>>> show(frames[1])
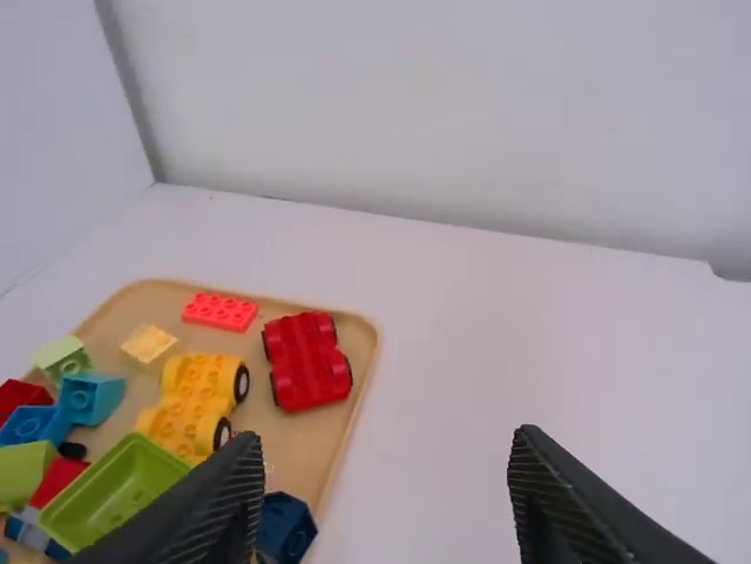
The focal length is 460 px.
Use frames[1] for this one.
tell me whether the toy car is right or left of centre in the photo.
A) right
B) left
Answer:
B)
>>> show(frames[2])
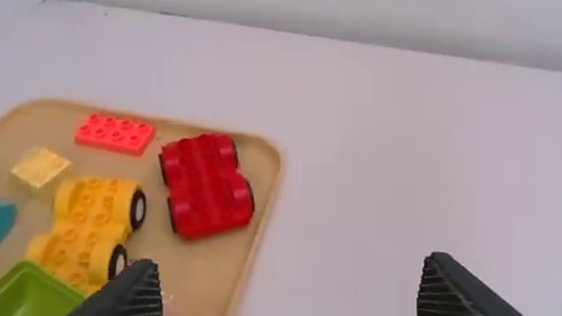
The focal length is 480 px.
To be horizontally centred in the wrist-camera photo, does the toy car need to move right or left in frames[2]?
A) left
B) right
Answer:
B)
